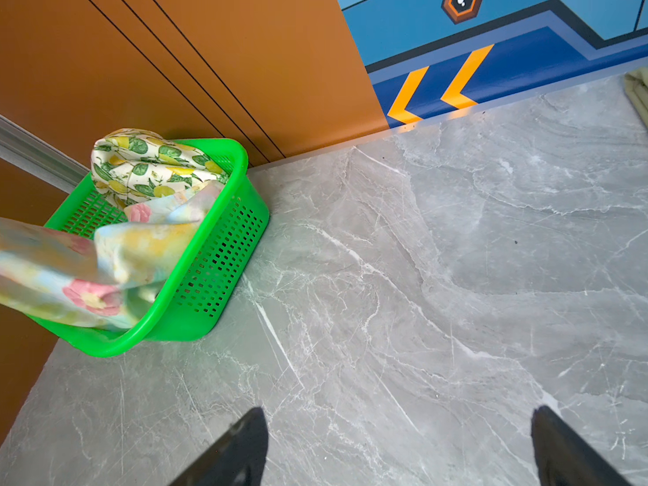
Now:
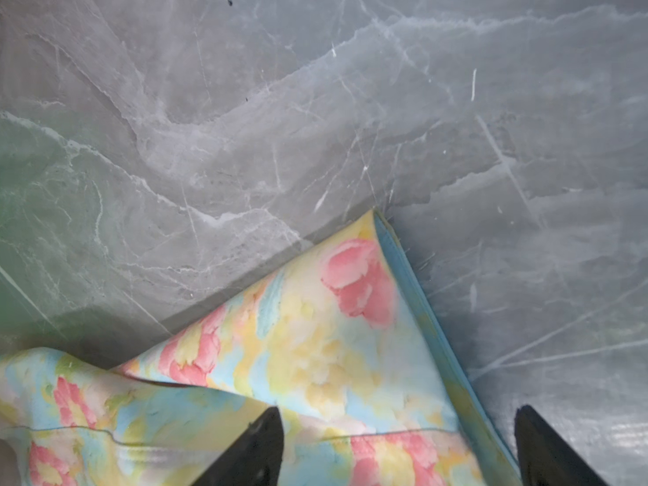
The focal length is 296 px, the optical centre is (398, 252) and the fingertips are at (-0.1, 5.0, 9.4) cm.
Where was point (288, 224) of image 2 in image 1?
[534, 377]
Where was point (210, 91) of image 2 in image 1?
[489, 279]
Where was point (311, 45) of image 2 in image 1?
[569, 283]
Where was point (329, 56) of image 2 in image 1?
[582, 293]
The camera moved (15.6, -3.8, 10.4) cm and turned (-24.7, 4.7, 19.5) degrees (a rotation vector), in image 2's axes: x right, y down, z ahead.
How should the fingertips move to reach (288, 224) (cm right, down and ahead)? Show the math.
In image 1: (534, 377)
Lens distortion: small
With the camera's turn undone = (534, 377) rotated by (24.7, -4.7, -19.5) degrees = (510, 200)
Parallax in x = 510 - 288 = 222 px
Pixels from centre = 510 - 398 = 112 px
Depth = (focal length * move right - pixels from centre * move ahead) / parallax = (296 * 15.6 - 112 * 10.4) / 222 = (4617.6 - 1164.8) / 222 = 3452.8 / 222 = 15.6 cm
Right of the camera = (x - centre x) * depth / focal length = (288 - 398) * 15.6 / 296 = -5.8 cm
Down from the camera = (y - centre y) * depth / focal length = (224 - 252) * 15.6 / 296 = -1.5 cm
From the fingertips = (right, down, depth) - fingertips = (-5.8, -1.5, 15.6) - (-0.1, 5.0, 9.4) = (-5.7, -6.5, 6.2) cm
Between the fingers? no
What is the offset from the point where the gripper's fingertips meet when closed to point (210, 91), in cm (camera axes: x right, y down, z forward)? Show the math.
In image 1: (489, 279)
Lens distortion: small
With the camera's turn undone = (489, 279) rotated by (24.7, -4.7, -19.5) degrees = (450, 120)
Parallax in x = 450 - 210 = 240 px
Pixels from centre = 450 - 398 = 52 px
Depth = (focal length * move right - pixels from centre * move ahead) / parallax = (296 * 15.6 - 52 * 10.4) / 240 = (4617.6 - 540.8) / 240 = 4076.8 / 240 = 17.0 cm
Right of the camera ~ -10.8 cm
Down from the camera ~ -8.7 cm
From the fingertips = (right, down, depth) - fingertips = (-10.8, -8.7, 17.0) - (-0.1, 5.0, 9.4) = (-10.7, -13.7, 7.6) cm
Between the fingers? no
